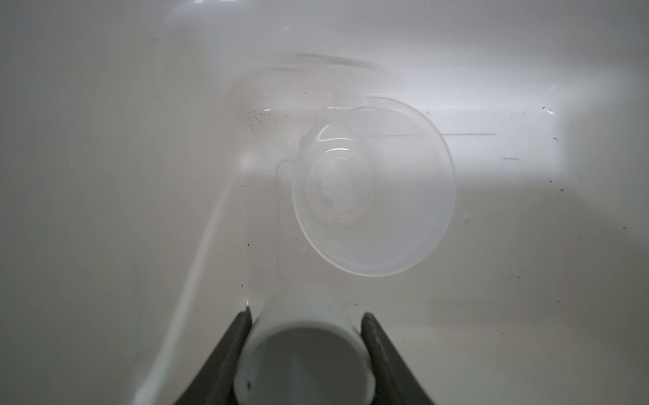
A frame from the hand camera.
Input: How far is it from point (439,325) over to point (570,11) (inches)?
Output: 11.0
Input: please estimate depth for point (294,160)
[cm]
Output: 20.1
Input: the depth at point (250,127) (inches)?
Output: 7.7
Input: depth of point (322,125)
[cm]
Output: 20.2
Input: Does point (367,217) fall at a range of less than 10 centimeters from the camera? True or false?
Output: False.
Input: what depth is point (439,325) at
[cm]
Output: 22.2
